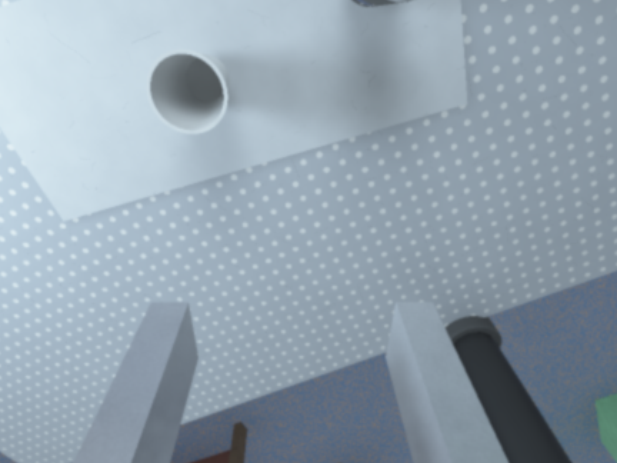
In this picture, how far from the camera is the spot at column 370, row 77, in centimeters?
Approx. 40.8 cm.
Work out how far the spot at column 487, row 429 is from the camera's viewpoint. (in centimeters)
Approx. 8.0 cm.
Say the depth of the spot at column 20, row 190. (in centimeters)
Approx. 45.3 cm.
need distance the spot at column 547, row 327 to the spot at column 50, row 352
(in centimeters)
Approx. 200.3 cm.
